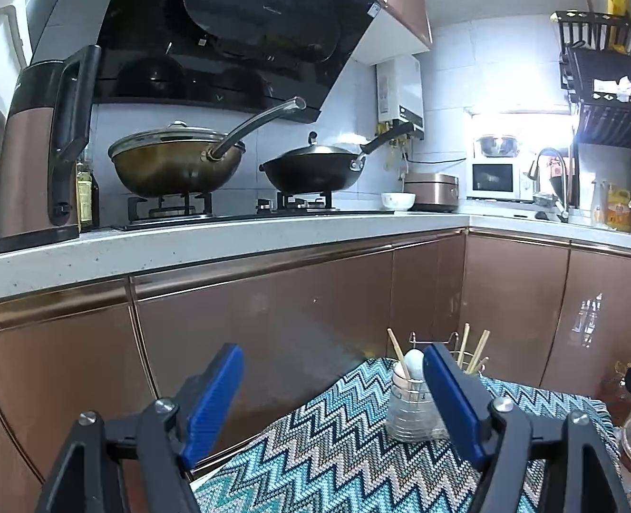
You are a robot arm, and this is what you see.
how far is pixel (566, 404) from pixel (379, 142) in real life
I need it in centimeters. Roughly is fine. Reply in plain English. Approximately 79 cm.
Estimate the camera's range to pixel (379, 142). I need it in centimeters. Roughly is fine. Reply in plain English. About 74 cm.
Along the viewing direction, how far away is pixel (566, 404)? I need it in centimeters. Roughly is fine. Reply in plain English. I'd say 37 cm.
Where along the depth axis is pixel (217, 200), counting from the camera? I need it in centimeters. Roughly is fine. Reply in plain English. That's 97 cm.
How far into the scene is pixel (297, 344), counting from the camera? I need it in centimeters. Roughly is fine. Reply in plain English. Roughly 50 cm.
